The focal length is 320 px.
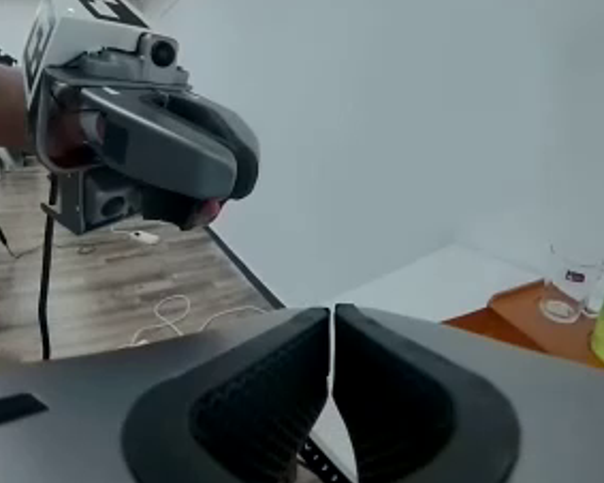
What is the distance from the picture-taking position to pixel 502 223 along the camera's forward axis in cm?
70.7

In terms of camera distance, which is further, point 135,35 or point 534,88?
point 534,88

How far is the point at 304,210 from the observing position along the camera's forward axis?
141.1cm

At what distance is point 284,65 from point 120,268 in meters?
1.625

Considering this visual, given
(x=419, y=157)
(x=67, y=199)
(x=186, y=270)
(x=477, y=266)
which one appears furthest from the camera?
(x=186, y=270)

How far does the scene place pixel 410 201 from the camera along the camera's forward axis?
3.045ft

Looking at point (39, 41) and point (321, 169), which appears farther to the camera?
point (321, 169)

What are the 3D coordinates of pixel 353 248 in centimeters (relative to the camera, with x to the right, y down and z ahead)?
(18.7, 3.1, 119.6)

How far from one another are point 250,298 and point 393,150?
1.267m

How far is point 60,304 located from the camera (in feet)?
5.288

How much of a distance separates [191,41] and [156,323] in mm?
2318

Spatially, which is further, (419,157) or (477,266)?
(419,157)

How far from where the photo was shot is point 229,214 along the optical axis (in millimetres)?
2169

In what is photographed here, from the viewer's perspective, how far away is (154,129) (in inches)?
5.41

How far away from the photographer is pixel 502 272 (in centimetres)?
68.0

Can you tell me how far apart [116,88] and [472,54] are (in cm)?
81.0

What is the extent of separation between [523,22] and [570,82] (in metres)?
0.181

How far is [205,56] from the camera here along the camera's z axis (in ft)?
7.115

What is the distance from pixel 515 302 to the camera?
458 millimetres

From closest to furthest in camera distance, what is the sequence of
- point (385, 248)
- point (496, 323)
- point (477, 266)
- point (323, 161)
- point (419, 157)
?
point (496, 323)
point (477, 266)
point (419, 157)
point (385, 248)
point (323, 161)

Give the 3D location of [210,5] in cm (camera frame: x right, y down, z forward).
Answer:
(-75.7, -174.9, 198.9)

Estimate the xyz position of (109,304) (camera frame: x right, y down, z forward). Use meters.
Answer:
(-1.030, 0.380, 1.685)

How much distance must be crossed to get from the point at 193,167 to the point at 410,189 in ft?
2.847
